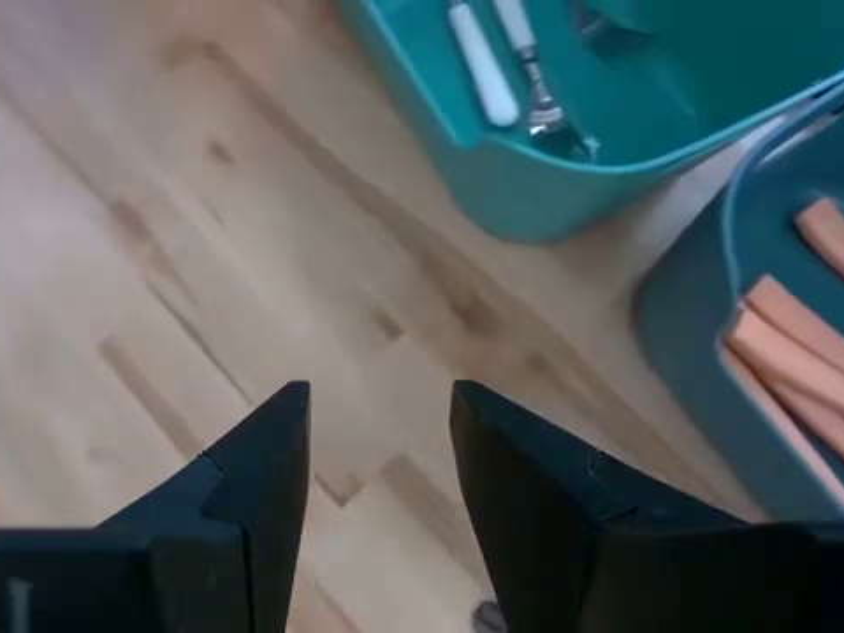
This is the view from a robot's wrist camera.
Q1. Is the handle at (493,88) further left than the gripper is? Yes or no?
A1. No

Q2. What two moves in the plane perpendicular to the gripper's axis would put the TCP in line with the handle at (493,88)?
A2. Aligning the claw with the handle at (493,88) in gripper coordinates takes 7.7 cm right and 6.2 cm up.

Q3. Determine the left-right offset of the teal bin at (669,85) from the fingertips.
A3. For the fingers to line up with the teal bin at (669,85), the hand should shift 18.0 cm right.

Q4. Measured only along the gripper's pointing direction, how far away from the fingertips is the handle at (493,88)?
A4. Measured along the approach axis, the fingertips are short of the handle at (493,88) by 26.2 cm.

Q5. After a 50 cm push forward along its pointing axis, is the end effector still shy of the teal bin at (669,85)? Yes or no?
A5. No

